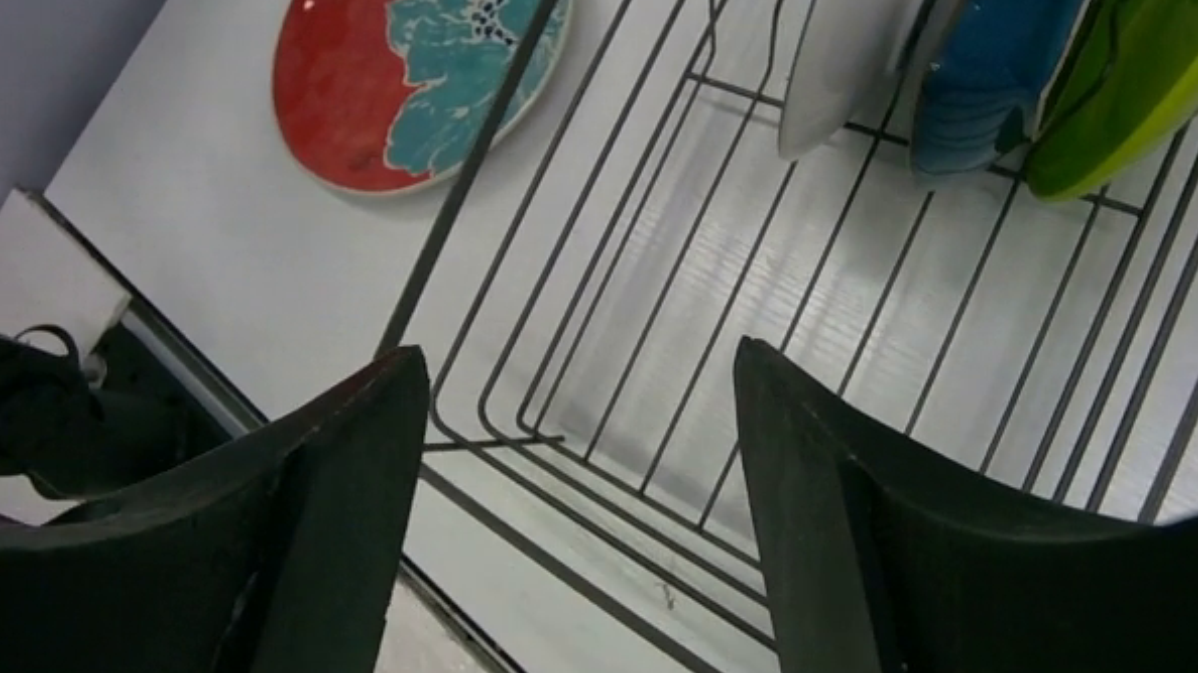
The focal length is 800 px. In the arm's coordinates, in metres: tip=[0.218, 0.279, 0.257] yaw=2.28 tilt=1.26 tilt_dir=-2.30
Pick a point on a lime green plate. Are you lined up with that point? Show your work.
Lime green plate: pixel (1166, 29)
Going straight down, the gripper lands at: (800, 468)
Offset right in the picture ≈ 0.144 m
Offset up in the picture ≈ 0.119 m
Picture right, in the arm's axes = (cos(yaw), sin(yaw)) = (cos(2.28), sin(2.28)) = (-0.651, 0.759)
Picture up, in the arm's axes = (-sin(yaw), cos(yaw)) = (-0.759, -0.651)
Move = offset right × picture right + offset up × picture up = 0.144 × (-0.651, 0.759) + 0.119 × (-0.759, -0.651) = (-0.184, 0.032) m
Target = tip + move = (0.218, 0.279) + (-0.184, 0.032) = (0.034, 0.311) m
Distance to move = √((-0.184)² + 0.032²) = 0.187 m
Lined up (within 0.02 m)? 0.187 ≥ 0.02, so no
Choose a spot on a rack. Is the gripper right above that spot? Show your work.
Rack: pixel (1041, 341)
Going straight down, the gripper lands at: (800, 468)
Offset right in the picture ≈ 0.102 m
Offset up in the picture ≈ 0.045 m
Picture right, in the arm's axes = (cos(yaw), sin(yaw)) = (cos(2.28), sin(2.28)) = (-0.651, 0.759)
Picture up, in the arm's axes = (-sin(yaw), cos(yaw)) = (-0.759, -0.651)
Move = offset right × picture right + offset up × picture up = 0.102 × (-0.651, 0.759) + 0.045 × (-0.759, -0.651) = (-0.101, 0.048) m
Target = tip + move = (0.218, 0.279) + (-0.101, 0.048) = (0.117, 0.327) m
Distance to move = √((-0.101)² + 0.048²) = 0.112 m
Lined up (within 0.02 m)? 0.112 ≥ 0.02, so no
